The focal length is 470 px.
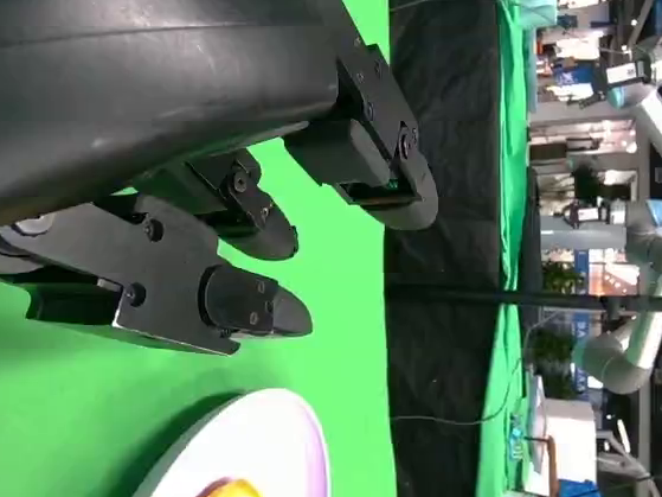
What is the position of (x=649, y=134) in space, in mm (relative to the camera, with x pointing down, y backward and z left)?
(-350, -1375, -977)

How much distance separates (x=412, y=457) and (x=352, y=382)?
53.7cm

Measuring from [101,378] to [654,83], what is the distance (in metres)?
1.129

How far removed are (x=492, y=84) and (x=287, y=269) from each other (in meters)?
0.639

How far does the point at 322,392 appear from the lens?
0.374m

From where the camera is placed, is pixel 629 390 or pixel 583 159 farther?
pixel 583 159

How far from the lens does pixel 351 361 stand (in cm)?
42.6

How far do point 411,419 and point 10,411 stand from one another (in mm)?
801

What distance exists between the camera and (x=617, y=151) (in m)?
4.355

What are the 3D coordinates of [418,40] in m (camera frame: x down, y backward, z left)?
(-0.388, -0.852, -0.163)

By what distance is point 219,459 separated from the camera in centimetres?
25.1

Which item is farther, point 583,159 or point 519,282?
point 583,159

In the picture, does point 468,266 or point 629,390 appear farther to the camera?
point 629,390

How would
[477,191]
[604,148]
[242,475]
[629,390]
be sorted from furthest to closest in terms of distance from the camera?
[604,148]
[629,390]
[477,191]
[242,475]

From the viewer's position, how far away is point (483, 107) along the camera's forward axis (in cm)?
80.2

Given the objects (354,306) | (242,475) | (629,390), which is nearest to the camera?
(242,475)

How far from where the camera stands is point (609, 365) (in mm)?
1367

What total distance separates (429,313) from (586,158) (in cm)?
441.3

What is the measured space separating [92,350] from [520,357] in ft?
3.230

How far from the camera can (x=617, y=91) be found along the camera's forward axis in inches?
48.40

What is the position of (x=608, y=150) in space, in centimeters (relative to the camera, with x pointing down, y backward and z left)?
(-96.0, -438.6, -269.3)

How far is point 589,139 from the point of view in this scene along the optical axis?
173.93 inches

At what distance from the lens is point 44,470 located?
0.172 meters
